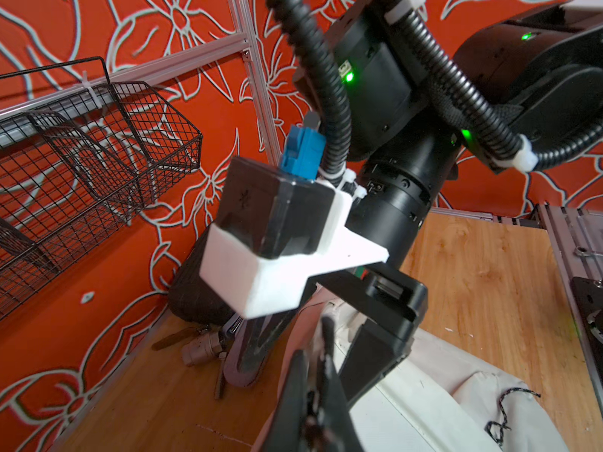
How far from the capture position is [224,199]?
3.41 inches

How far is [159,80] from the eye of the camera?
46.2cm

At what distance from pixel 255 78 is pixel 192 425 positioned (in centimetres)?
73.1

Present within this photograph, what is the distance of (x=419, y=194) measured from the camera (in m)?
0.162

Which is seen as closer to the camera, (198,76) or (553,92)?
(553,92)

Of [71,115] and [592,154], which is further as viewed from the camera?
[592,154]

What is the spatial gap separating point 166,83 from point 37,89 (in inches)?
7.68

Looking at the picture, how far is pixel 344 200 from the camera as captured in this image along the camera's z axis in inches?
3.80

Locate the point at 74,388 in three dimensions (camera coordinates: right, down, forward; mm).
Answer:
(-385, 257, 456)

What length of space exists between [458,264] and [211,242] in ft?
1.853

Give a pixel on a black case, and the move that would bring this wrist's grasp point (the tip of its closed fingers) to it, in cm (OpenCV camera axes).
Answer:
(193, 291), offset (-20.9, 6.9, 40.5)

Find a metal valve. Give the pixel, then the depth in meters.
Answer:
[201, 348], 0.446 meters

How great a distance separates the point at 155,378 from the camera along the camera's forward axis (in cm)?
46.6

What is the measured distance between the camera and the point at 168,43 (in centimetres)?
48.4

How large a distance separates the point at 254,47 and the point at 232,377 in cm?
70.2

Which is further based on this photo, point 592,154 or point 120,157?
point 592,154

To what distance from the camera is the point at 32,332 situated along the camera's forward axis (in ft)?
1.295

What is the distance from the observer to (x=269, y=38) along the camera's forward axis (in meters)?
0.631

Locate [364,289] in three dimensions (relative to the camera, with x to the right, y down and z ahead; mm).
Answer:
(34, 32, 135)
